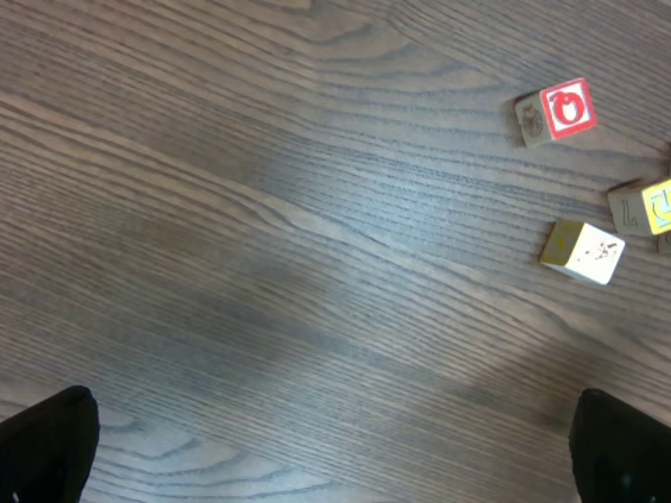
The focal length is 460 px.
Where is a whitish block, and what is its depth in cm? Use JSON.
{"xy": [582, 250], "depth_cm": 27.2}
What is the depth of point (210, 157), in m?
0.277
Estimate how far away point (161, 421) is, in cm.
28.7
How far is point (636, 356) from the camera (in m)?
0.315
